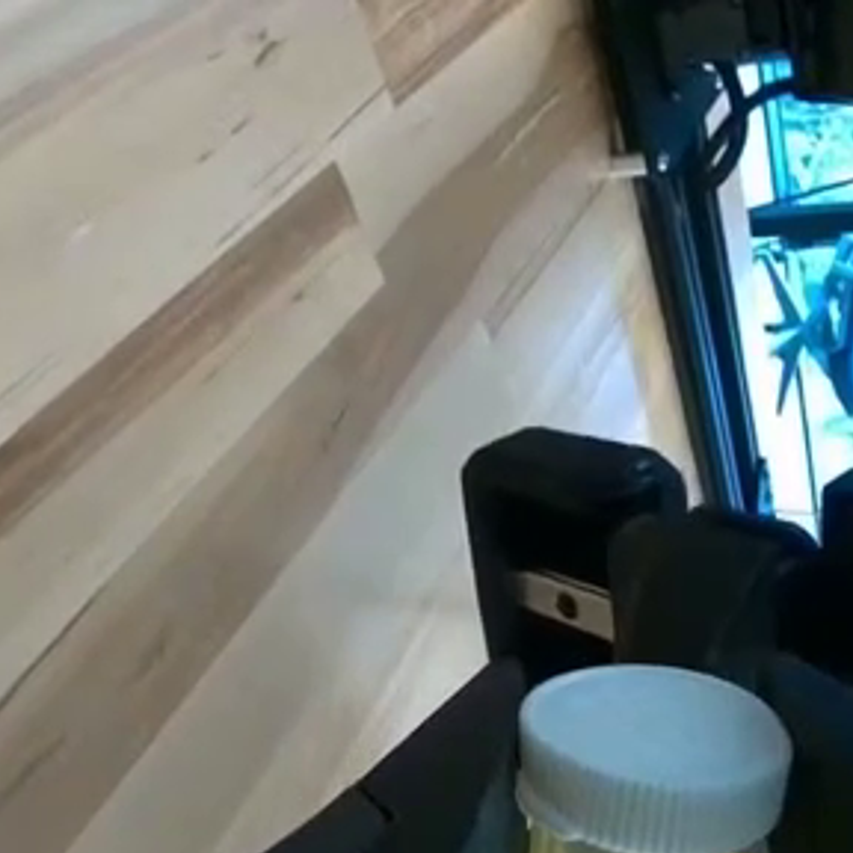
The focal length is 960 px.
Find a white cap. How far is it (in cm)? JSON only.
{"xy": [653, 744], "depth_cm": 8.7}
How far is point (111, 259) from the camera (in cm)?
23.6
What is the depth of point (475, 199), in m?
0.38
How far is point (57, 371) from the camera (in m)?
0.23
